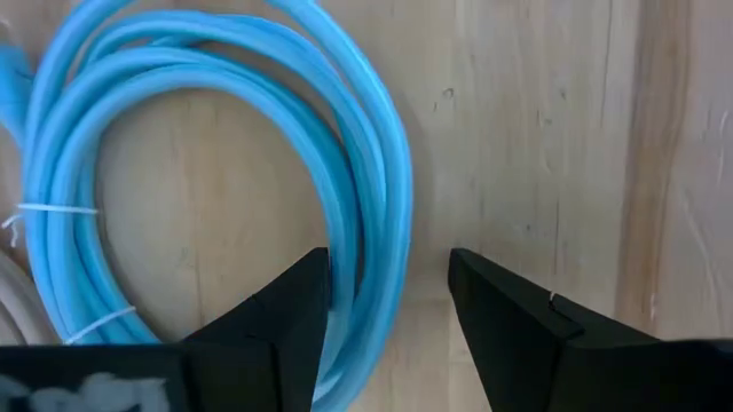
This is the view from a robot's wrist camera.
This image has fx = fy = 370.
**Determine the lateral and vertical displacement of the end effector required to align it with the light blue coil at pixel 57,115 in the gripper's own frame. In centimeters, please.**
Aligning the claw with the light blue coil at pixel 57,115 in gripper coordinates takes 10.3 centimeters to the left and 4.3 centimeters up.

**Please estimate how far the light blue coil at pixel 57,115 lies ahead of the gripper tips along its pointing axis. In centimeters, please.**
In the pointing direction, the distance still to close between the jaws and the light blue coil at pixel 57,115 is 1.7 centimeters.

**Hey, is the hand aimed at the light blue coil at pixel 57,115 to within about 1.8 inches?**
no

